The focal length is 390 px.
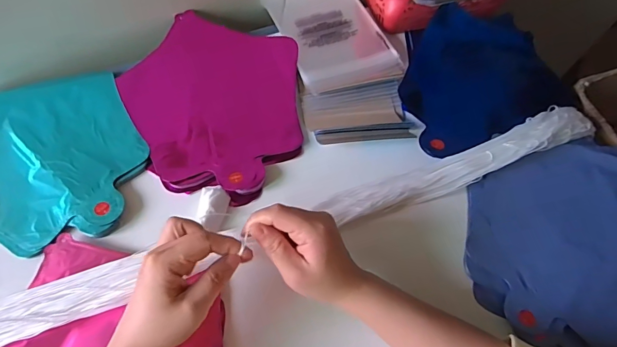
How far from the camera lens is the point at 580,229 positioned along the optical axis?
447mm

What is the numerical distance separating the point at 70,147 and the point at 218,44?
0.736 ft

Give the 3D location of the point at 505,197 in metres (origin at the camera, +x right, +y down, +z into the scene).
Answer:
(0.223, 0.028, 0.456)

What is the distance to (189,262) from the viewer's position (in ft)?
0.922

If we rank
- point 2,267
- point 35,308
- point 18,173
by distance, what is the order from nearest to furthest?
point 35,308
point 2,267
point 18,173

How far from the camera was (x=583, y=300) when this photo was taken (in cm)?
40.9

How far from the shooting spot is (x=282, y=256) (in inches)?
12.00

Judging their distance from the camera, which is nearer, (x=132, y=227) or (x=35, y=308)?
(x=35, y=308)

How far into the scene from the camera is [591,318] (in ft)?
1.320

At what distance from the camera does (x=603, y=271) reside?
1.407 ft

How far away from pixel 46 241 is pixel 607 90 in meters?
1.027

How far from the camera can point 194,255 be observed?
284mm

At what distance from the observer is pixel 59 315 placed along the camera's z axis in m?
0.333

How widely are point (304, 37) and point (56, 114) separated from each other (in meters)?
0.325

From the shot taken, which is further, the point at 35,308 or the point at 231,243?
the point at 35,308

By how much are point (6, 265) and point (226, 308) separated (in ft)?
0.741

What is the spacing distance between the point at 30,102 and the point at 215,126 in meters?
0.226

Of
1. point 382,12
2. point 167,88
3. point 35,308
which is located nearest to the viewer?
point 35,308

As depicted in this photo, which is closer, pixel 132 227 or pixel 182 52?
pixel 132 227

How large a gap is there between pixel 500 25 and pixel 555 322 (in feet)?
1.296

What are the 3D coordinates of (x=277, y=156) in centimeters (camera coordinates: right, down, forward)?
(-3.7, -2.0, 46.0)

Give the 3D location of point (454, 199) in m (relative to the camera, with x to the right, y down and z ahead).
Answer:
(0.160, 0.029, 0.441)

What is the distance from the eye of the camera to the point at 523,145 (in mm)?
459
